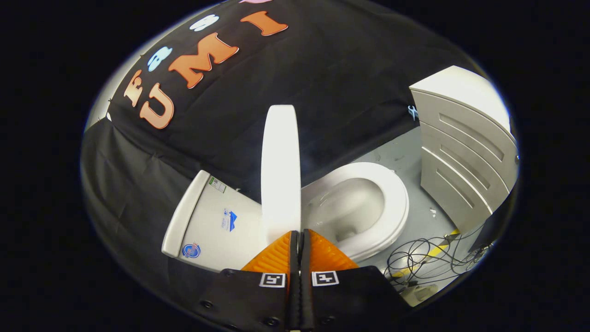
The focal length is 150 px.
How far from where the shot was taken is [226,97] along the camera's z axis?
2.234ft

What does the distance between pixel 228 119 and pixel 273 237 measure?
0.86 meters

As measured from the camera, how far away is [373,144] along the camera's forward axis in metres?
0.93

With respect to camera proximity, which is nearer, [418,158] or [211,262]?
[211,262]

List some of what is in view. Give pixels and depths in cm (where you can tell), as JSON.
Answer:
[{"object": "grey floor", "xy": [405, 157], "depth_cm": 78.2}, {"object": "white tank", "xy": [216, 226], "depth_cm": 37.5}, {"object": "open seat ring", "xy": [396, 203]}, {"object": "bowl", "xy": [355, 207], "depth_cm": 49.7}, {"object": "white cabinet", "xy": [465, 152]}]

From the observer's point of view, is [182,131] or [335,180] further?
[182,131]

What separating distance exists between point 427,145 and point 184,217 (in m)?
0.79

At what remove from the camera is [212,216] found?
386 mm

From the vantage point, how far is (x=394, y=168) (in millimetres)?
791

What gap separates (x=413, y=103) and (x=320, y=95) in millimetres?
719

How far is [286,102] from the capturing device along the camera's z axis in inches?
29.48

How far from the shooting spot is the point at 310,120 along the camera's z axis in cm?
82.5

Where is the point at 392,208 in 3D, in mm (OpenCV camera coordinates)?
(232, 102, 311)

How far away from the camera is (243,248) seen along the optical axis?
0.39 m

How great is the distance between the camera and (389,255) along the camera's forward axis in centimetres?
47.4

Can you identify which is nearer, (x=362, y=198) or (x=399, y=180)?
(x=399, y=180)

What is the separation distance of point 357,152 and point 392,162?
25.3cm

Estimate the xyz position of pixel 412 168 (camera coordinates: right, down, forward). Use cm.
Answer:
(66.4, -2.1, 70.4)
